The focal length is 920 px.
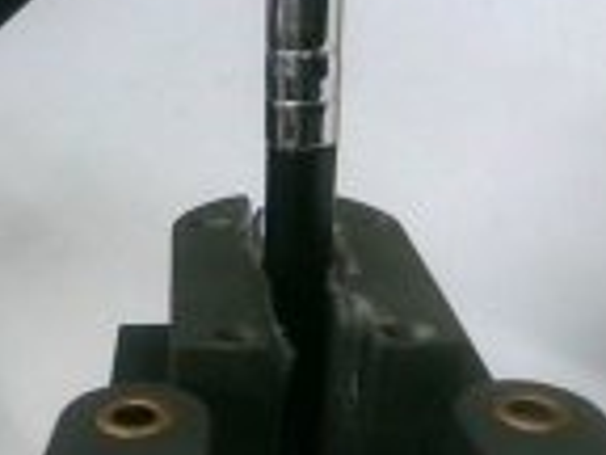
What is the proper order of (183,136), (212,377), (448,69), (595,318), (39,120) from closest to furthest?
(212,377), (595,318), (448,69), (183,136), (39,120)

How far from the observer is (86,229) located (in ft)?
1.183

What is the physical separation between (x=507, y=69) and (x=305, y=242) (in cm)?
23.2

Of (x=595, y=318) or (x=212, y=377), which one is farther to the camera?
(x=595, y=318)

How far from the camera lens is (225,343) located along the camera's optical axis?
0.082m

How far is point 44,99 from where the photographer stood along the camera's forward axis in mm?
457

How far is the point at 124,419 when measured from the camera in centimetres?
7.6

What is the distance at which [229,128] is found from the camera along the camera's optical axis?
0.365m

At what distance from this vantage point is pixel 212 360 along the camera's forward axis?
0.081m

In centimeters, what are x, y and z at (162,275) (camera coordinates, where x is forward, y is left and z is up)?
(31.9, 5.0, -1.7)

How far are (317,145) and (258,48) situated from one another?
1.012ft

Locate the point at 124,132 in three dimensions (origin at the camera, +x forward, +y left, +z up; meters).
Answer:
(0.399, 0.079, 0.041)

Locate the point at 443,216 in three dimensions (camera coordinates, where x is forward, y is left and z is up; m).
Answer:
(0.279, -0.041, 0.003)

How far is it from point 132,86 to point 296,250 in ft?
1.123

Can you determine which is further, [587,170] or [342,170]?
[342,170]

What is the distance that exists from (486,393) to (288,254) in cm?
2.9

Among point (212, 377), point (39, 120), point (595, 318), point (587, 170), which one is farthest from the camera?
point (39, 120)

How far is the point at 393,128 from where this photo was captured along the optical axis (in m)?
0.320

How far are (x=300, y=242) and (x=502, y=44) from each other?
244 millimetres

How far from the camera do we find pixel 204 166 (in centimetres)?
35.5

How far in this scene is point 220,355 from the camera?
0.267 feet

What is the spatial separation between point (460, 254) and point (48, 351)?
0.490 ft

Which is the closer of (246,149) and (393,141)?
(393,141)
